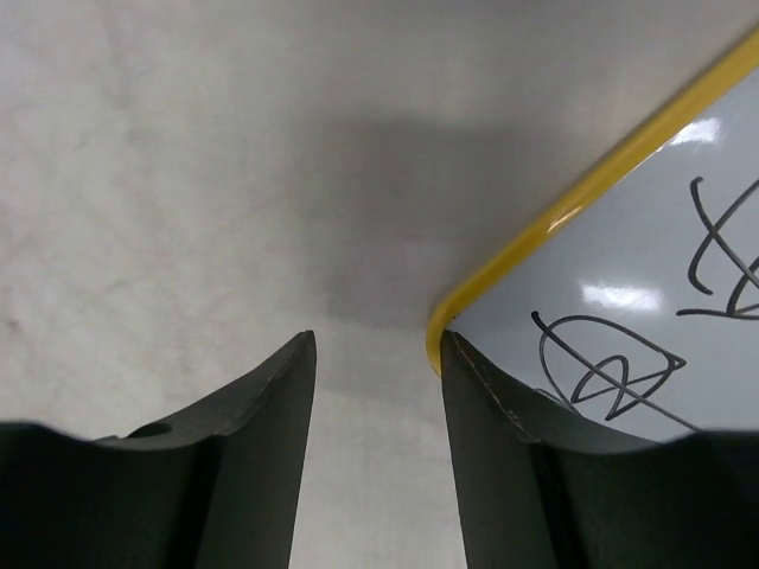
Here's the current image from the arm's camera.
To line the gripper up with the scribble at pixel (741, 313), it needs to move 10 centimetres right.
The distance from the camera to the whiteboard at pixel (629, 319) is 14 centimetres.
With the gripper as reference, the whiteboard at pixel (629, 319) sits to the right.
